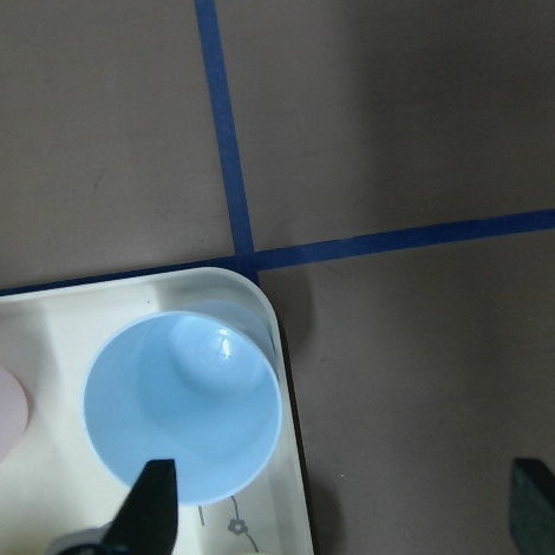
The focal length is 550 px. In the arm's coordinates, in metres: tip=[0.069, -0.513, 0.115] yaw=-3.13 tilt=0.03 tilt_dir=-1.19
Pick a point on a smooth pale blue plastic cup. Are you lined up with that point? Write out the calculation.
Smooth pale blue plastic cup: pixel (183, 389)
Spot straight below the gripper: (335, 362)
Gap right in the picture: about -0.078 m
Gap up in the picture: about -0.010 m
Picture right, in the arm's axes = (cos(yaw), sin(yaw)) = (cos(-3.13), sin(-3.13)) = (-1.000, -0.012)
Picture up, in the arm's axes = (-sin(yaw), cos(yaw)) = (0.012, -1.000)
Move = gap right * picture right + gap up * picture up = -0.078 * (-1.000, -0.012) + (-0.010) * (0.012, -1.000) = (0.078, 0.011) m
New position = tip + move = (0.069, -0.513) + (0.078, 0.011) = (0.147, -0.502) m
Distance to move = sqrt(0.078^2 + 0.011^2) = 0.079 m
Lined up (within 0.02 m)? 0.079 >= 0.02, so no
